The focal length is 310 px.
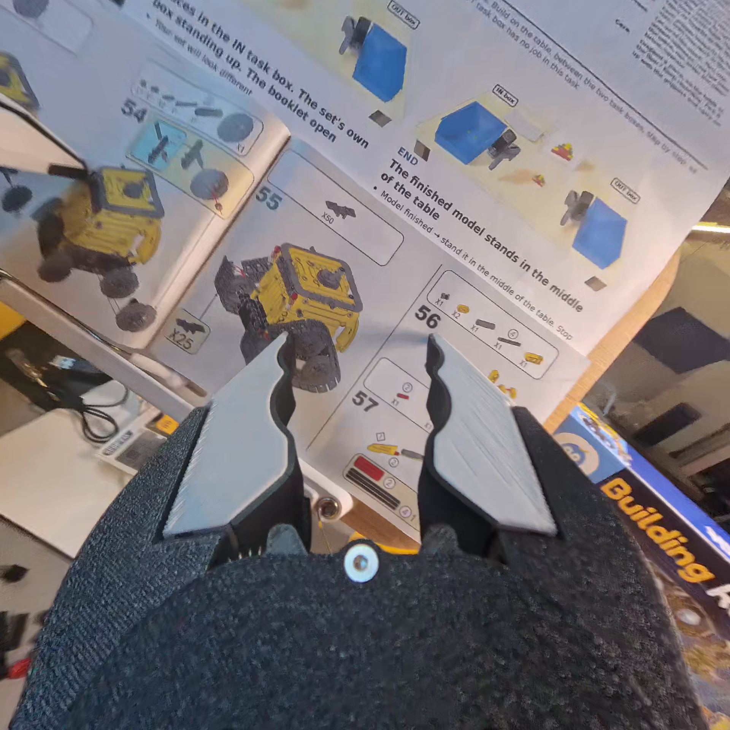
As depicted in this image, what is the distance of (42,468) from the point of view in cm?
23.0

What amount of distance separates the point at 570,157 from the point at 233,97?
16.8cm

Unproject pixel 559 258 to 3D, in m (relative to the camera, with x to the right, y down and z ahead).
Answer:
(0.098, -0.054, 0.154)

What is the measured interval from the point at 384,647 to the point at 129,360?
6.35 inches

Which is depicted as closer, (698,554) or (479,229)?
(479,229)

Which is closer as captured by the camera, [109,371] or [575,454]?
[109,371]

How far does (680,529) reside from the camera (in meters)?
0.252

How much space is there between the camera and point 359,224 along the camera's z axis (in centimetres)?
15.1

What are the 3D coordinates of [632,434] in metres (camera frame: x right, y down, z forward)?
(1.276, 0.332, 1.464)

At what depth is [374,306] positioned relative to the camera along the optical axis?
0.506 feet

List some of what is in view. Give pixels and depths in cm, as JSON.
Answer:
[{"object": "blue box", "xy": [641, 514], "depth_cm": 26.5}]

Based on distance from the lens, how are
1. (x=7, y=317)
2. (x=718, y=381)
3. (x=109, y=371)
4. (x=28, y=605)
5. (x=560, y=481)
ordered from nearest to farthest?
(x=560, y=481) → (x=109, y=371) → (x=28, y=605) → (x=7, y=317) → (x=718, y=381)

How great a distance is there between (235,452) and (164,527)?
20mm

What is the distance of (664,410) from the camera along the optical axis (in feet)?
4.631

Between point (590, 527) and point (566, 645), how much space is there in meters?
0.026

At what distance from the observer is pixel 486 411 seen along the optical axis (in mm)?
89

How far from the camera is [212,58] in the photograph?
0.484ft

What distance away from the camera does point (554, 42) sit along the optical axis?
15.1 centimetres
